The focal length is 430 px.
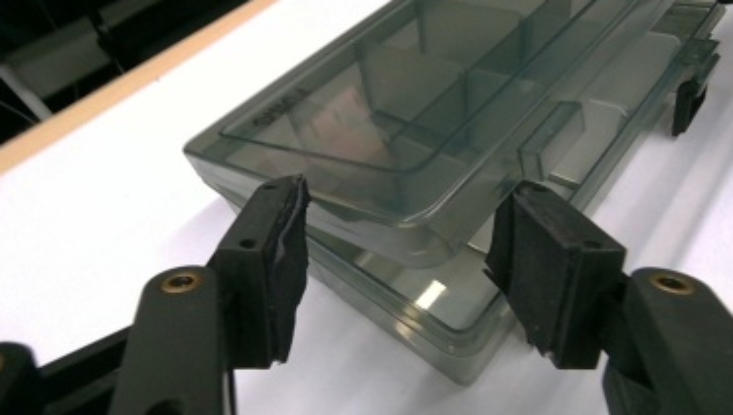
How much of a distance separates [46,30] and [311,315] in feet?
5.49

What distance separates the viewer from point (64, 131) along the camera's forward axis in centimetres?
35.6

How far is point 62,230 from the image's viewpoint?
232mm

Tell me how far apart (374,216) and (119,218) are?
189mm

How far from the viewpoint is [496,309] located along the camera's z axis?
10.4cm

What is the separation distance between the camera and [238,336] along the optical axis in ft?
0.25

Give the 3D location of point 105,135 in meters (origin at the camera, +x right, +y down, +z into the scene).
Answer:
(-0.177, -0.049, 0.292)

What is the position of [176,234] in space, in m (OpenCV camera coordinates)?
(-0.092, 0.013, 0.210)

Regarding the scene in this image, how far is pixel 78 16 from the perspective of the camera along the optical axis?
138.0 cm

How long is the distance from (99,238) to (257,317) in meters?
0.19

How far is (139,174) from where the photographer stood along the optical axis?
0.827 ft

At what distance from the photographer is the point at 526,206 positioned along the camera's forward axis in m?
0.09

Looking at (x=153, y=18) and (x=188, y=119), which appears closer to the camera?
(x=188, y=119)

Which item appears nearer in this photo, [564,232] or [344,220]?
[564,232]

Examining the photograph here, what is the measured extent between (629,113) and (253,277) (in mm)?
140

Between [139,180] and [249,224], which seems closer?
[249,224]

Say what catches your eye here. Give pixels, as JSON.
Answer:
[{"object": "box", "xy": [427, 121]}]

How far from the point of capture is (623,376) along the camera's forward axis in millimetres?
66
